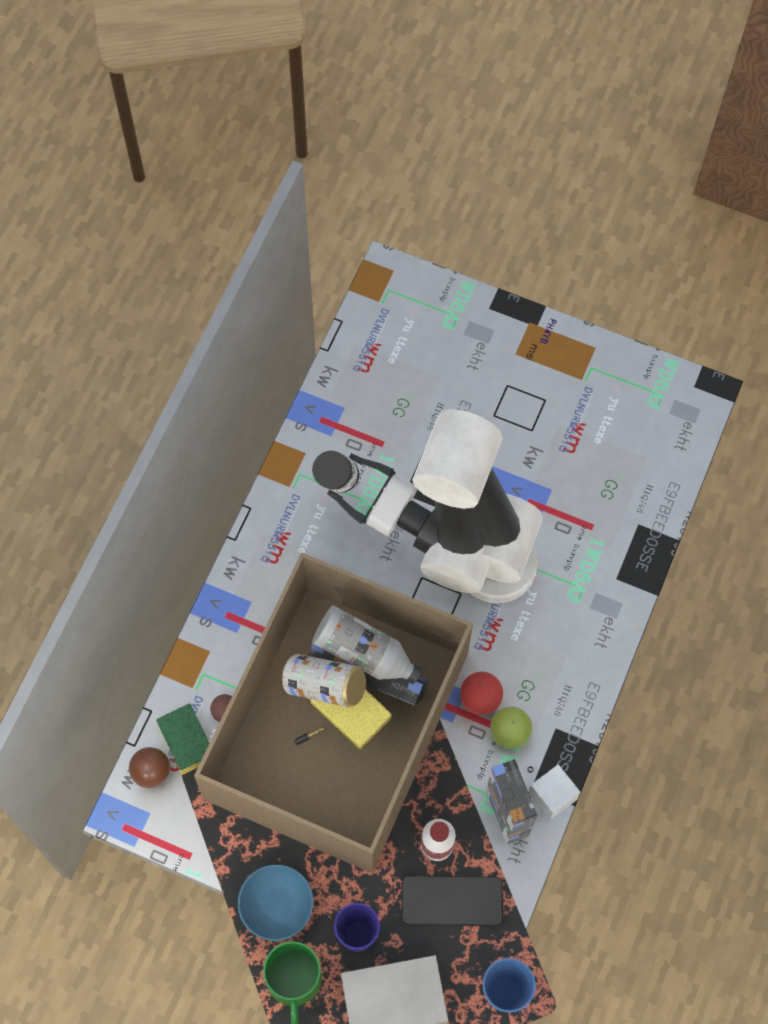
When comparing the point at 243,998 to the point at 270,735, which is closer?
the point at 270,735

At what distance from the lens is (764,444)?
3998 millimetres

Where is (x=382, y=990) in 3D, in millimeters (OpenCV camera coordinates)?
(-2, 738, 2824)

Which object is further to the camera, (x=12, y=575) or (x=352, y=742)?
(x=12, y=575)

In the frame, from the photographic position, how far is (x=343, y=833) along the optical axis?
2.958 metres

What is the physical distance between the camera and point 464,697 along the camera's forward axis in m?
2.994

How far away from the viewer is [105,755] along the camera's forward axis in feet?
11.545

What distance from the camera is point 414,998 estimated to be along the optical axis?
282.0 cm

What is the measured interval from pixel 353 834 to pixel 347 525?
53.5 cm

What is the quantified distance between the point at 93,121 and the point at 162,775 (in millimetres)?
1922

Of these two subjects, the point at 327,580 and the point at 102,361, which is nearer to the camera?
the point at 327,580

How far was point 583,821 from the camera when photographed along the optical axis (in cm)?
369.6

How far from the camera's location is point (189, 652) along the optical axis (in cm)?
307.0

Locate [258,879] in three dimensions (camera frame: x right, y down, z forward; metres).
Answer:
(-0.200, 0.585, 2.916)

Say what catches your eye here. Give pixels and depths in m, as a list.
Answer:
- cup (357, 926): 2.904 m
- bowl (275, 902): 2.917 m

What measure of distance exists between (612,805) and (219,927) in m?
0.825

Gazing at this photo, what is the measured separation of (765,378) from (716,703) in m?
0.758

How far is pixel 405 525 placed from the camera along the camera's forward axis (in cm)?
297.3
